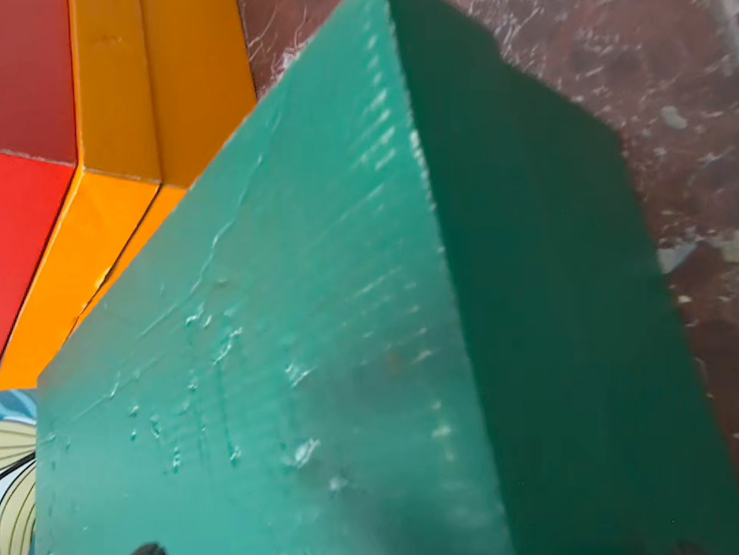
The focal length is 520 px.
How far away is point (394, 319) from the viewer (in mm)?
98

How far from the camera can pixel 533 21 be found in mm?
214

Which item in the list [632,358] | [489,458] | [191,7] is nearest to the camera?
[489,458]

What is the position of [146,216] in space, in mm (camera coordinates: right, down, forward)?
(-135, -35, 332)

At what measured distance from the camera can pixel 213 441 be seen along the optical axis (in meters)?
0.15

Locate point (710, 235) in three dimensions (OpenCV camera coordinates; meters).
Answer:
(0.111, -0.013, 0.158)

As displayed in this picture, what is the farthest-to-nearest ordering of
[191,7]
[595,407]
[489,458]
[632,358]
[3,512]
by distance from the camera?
[3,512] → [191,7] → [632,358] → [595,407] → [489,458]

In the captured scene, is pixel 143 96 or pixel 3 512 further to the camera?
pixel 3 512

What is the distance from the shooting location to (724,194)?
0.511ft

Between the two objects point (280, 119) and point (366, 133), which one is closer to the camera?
point (366, 133)

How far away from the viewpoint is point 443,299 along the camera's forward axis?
89 mm

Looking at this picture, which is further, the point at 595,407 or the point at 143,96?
the point at 143,96

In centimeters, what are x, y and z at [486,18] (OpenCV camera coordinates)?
(5.5, -11.1, 23.4)

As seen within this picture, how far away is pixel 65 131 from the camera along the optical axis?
29.4 centimetres

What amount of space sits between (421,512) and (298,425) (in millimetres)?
40

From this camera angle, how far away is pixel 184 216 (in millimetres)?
181

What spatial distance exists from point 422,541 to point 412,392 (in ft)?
0.08

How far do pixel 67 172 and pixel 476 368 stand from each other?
27.8cm

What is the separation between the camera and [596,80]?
0.19 m

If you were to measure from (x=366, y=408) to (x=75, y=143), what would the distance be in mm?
264

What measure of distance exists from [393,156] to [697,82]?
0.13m

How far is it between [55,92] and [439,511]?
311 mm

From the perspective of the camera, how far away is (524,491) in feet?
0.27
